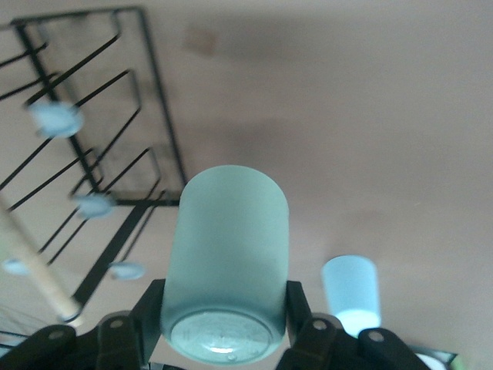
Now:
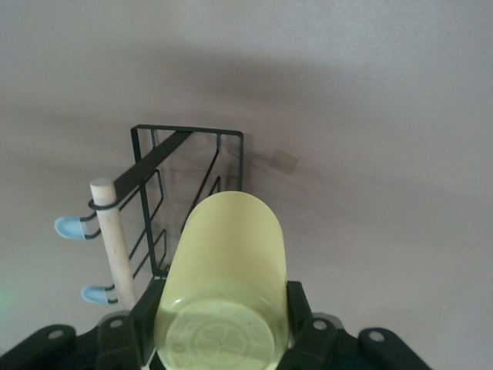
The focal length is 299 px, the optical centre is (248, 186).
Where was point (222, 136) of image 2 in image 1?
[118, 15]
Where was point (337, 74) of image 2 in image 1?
out of view
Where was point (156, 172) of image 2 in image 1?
[64, 79]
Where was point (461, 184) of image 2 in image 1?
[421, 38]
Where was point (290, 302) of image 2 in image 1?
on the gripper
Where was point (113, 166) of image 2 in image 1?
[17, 77]
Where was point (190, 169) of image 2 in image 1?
[99, 68]
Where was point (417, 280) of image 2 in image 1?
[381, 175]
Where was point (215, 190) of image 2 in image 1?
[133, 91]
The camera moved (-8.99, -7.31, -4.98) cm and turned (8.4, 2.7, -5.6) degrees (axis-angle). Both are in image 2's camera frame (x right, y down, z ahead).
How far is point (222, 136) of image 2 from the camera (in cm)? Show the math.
In image 1: (118, 15)
Lens distortion: small
Without the rotation = (118, 15) rotated by (-8.4, -2.7, 5.6) degrees = (125, 55)
Disparity in x = 125 - 222 = -97 px
Pixels from centre = 125 - 248 = -123 px
Depth = (focal length · move right - pixels from centre · move ahead) / disparity = (299 · (-8.99) - (-123) · (-4.98)) / (-97) = (-2688.01 - 612.54) / (-97) = -3300.55 / (-97) = 34.0 cm
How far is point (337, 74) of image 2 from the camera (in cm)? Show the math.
In image 1: out of view, so can't triangulate
Estimated depth ≈ 29.8 cm
